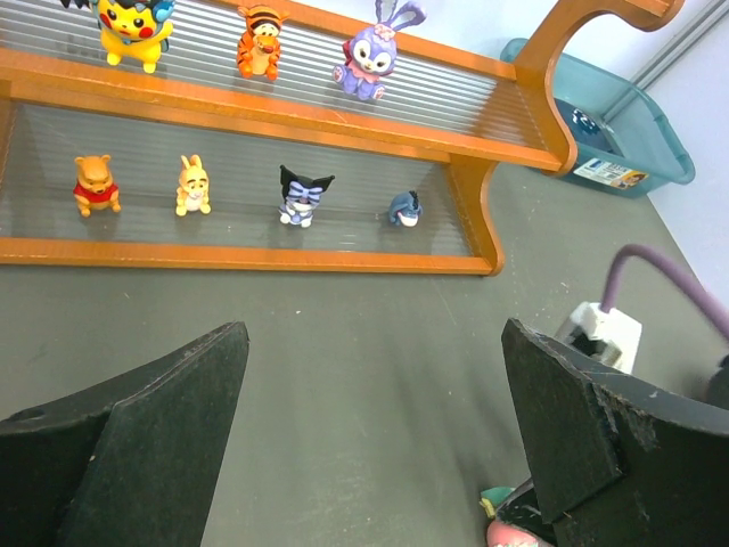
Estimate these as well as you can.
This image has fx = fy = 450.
measured depth of the spot at (101, 178) - 13 inches.
camera depth of the spot at (171, 39) - 12 inches.
camera-to-spot at (639, 401) distance - 3 inches.
the spot at (654, 430) z-depth - 3 inches.
camera depth of the spot at (224, 521) - 12 inches.
depth order the spot at (123, 487) vs the spot at (324, 296) - farther - The spot at (324, 296).
spatial distance the spot at (123, 487) to the spot at (324, 296) - 14 inches.
